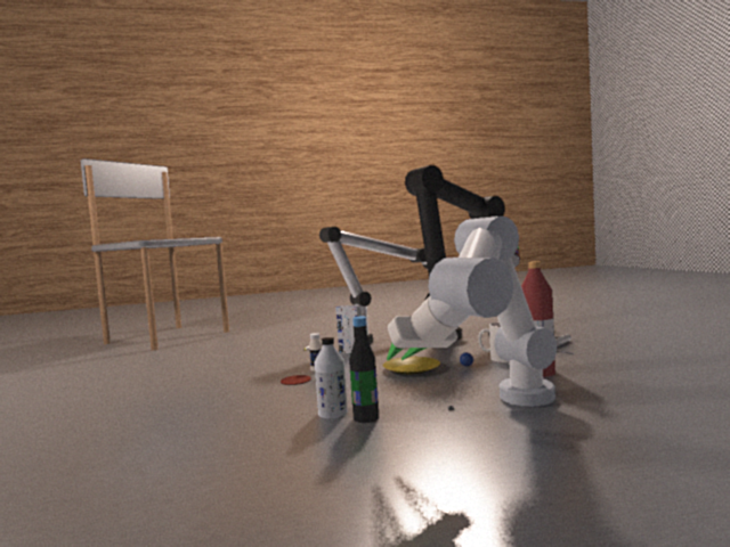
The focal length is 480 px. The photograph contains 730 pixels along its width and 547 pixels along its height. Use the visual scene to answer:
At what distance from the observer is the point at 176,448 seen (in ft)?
3.253

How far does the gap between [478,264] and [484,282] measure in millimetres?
29

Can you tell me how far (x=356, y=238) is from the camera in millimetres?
1798

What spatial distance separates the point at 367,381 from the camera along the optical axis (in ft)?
3.459

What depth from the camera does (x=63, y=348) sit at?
7.200 feet

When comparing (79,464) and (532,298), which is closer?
(79,464)

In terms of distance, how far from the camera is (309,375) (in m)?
1.469

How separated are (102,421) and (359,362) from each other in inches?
26.58

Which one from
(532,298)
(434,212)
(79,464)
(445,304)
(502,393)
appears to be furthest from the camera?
(434,212)

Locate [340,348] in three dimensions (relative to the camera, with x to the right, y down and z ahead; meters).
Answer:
(-0.089, 0.270, 1.732)

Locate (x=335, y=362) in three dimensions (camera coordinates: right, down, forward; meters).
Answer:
(-0.067, 0.205, 1.098)

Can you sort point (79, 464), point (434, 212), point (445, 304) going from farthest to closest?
1. point (434, 212)
2. point (79, 464)
3. point (445, 304)

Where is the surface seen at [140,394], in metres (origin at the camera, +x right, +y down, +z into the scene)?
(-0.648, 0.351, 1.385)

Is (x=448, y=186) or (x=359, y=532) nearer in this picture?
(x=359, y=532)

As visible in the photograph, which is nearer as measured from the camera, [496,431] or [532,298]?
[496,431]

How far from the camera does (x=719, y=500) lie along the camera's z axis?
683 millimetres

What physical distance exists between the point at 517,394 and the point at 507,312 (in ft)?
0.626

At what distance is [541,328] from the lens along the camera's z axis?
1.088 m

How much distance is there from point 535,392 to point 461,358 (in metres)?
0.370

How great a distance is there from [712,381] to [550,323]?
394 millimetres

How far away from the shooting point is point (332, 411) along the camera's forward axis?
43.32 inches

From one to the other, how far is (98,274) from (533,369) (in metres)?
1.951

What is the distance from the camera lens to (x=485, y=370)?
1.394 meters
